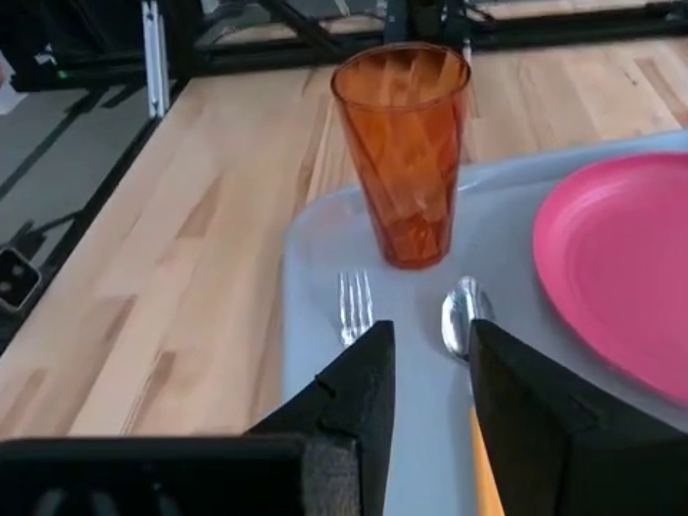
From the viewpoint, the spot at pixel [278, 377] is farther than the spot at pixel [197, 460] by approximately 31.0 cm.
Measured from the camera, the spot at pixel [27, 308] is 42.9 cm away.
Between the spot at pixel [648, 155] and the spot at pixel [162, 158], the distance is 51.9 cm.
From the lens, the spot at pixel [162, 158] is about 57.4 cm away.
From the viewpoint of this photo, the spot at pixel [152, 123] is 63.6 cm away.
